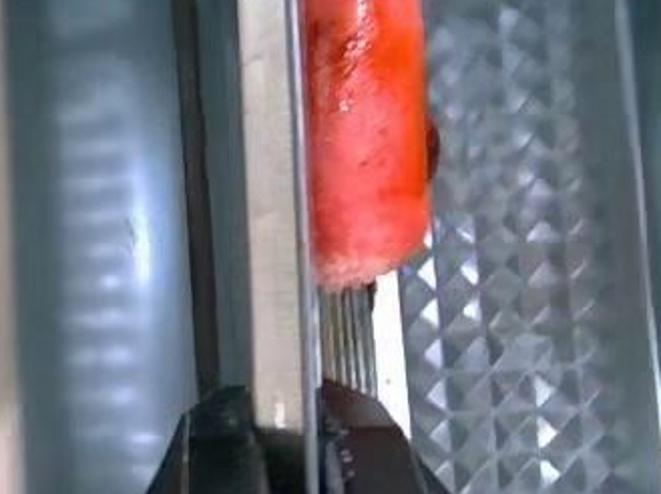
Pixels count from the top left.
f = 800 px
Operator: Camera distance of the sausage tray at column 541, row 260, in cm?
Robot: It's about 33.0 centimetres away.
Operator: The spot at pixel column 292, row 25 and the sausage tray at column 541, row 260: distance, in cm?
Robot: Looks like 26.7 centimetres.
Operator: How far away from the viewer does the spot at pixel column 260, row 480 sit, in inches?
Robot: Roughly 2.6 inches.
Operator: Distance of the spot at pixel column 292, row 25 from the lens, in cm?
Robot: 7.9 centimetres, roughly.
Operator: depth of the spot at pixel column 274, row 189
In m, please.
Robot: About 0.078 metres from the camera.
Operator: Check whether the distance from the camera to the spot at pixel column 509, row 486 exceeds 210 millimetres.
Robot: Yes
